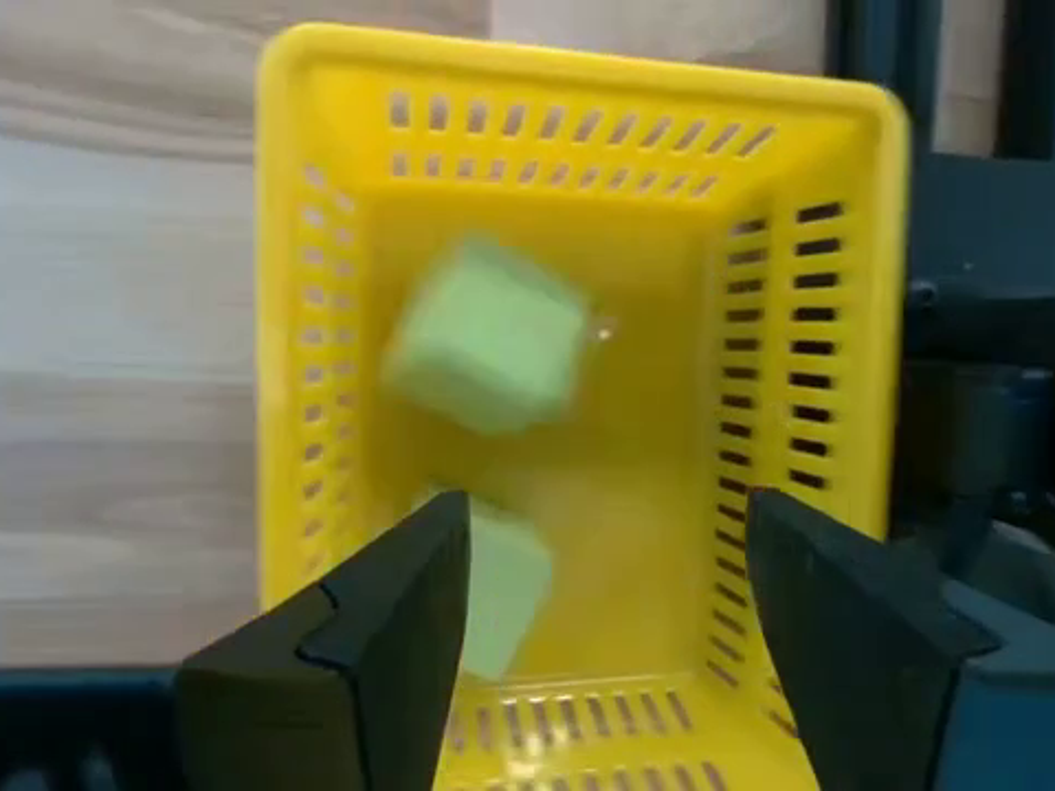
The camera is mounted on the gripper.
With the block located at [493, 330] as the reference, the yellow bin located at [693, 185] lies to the right in the picture.
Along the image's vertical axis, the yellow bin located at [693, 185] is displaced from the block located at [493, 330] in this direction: up.
